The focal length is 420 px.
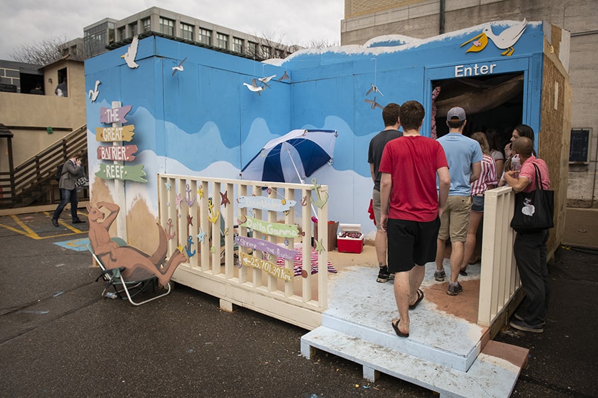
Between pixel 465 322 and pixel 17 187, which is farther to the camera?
pixel 17 187

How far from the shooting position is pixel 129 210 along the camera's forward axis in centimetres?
588

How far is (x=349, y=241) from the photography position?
5941mm

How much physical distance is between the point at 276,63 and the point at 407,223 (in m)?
5.11

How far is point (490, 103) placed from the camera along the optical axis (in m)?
6.06

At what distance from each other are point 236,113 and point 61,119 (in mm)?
11655

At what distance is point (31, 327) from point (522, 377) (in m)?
4.59

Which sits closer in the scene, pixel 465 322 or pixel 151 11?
pixel 465 322

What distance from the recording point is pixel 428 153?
3252 millimetres

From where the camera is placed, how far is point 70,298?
5168 millimetres

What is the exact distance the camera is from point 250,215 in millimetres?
4266

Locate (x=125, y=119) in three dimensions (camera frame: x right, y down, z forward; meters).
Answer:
(-2.34, -1.08, 5.69)

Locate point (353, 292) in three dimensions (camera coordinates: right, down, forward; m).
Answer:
(0.56, 0.96, 4.31)

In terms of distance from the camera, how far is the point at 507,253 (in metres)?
3.87

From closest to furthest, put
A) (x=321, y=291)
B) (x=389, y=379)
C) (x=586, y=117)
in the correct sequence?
1. (x=389, y=379)
2. (x=321, y=291)
3. (x=586, y=117)

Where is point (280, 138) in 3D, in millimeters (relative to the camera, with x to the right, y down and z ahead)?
(-267, -847, 5922)

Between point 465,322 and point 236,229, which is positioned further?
point 236,229

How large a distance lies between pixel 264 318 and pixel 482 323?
211 cm

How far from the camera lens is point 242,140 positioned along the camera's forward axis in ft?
21.3

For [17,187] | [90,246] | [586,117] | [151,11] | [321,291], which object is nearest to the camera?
[321,291]

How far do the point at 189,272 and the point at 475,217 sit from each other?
11.2 feet

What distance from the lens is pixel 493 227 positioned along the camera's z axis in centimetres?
338

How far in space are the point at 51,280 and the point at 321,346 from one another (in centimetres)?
440
